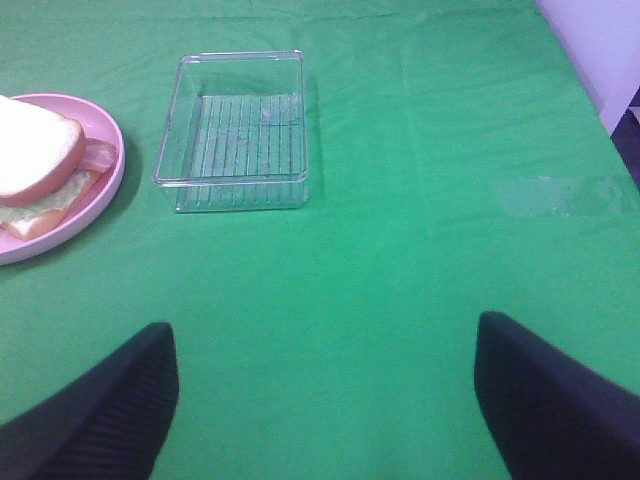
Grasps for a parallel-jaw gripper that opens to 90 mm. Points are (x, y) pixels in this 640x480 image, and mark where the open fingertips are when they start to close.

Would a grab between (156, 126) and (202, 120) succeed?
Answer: Yes

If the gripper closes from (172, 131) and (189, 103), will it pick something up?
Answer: No

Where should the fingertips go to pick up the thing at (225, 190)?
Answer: [[154, 138], [202, 119]]

